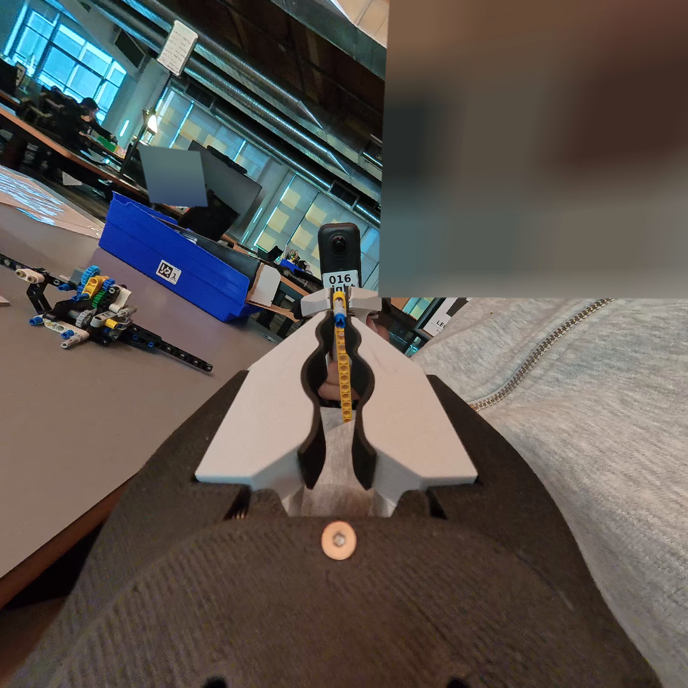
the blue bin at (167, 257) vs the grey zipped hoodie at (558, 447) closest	The grey zipped hoodie
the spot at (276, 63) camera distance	4200 millimetres
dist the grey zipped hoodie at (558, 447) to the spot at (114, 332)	368 millimetres
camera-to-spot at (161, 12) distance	4019 millimetres
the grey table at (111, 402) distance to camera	227 millimetres
